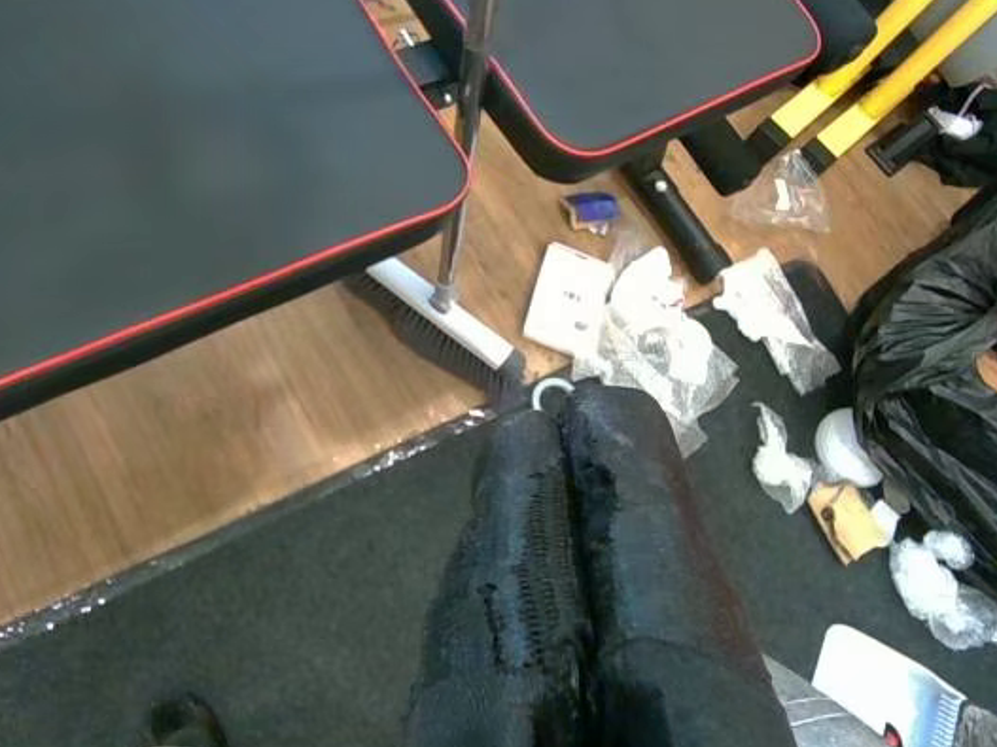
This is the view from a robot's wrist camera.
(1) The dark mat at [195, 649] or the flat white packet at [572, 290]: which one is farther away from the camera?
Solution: The flat white packet is further.
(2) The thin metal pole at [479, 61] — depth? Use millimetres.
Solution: Close to 457 mm.
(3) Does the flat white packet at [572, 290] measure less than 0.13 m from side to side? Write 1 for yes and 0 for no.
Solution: 1
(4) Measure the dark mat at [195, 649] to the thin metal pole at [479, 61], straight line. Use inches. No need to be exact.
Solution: I get 23 in.
